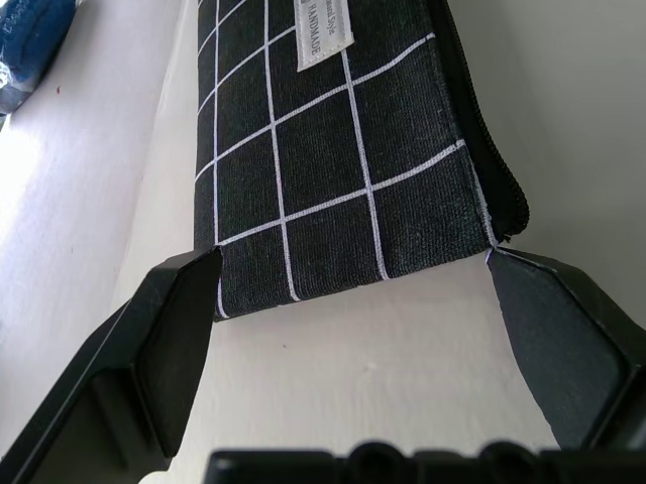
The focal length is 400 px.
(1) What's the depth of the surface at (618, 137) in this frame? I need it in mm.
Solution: 102 mm
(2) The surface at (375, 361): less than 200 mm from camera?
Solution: yes
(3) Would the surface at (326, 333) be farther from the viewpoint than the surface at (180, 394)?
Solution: yes
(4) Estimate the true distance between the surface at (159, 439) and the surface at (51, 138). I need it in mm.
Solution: 376 mm
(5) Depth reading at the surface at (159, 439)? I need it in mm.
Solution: 68 mm
